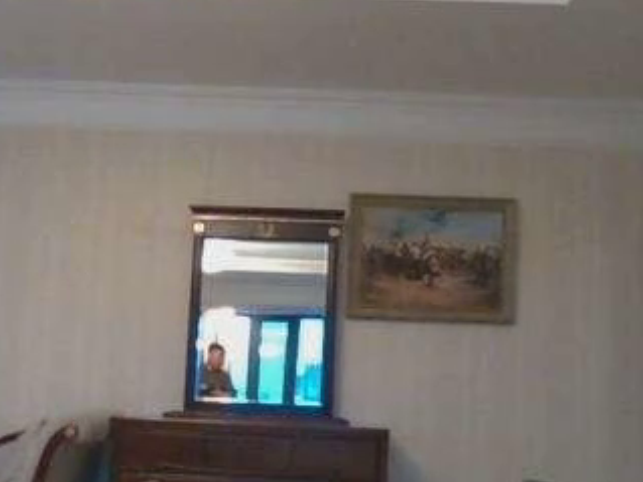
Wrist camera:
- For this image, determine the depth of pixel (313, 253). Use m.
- 3.746 metres
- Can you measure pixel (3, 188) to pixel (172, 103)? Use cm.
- 91.5 centimetres
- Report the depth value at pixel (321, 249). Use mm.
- 3752 millimetres
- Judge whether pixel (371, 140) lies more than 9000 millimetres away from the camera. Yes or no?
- no
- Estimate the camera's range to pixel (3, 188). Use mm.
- 3828 millimetres
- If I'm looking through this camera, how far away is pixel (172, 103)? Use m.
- 3.921 metres
